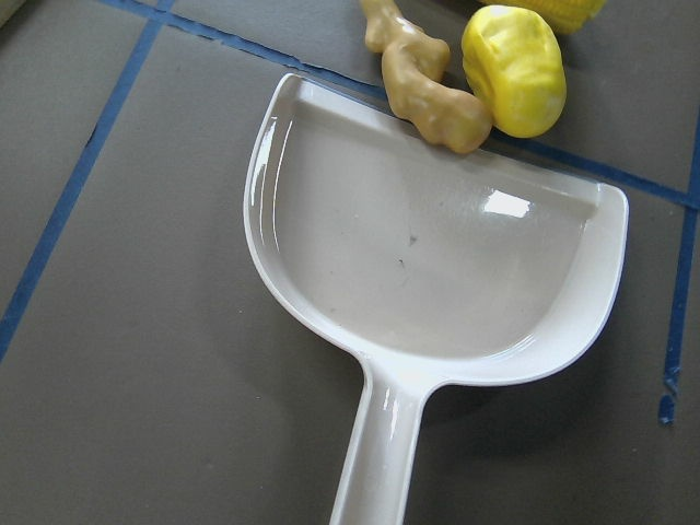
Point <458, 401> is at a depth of 30.8 cm.
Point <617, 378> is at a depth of 32.3 cm.
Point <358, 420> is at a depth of 24.1 cm.
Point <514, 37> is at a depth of 31.5 cm.
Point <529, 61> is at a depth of 31.1 cm.
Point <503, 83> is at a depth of 31.3 cm.
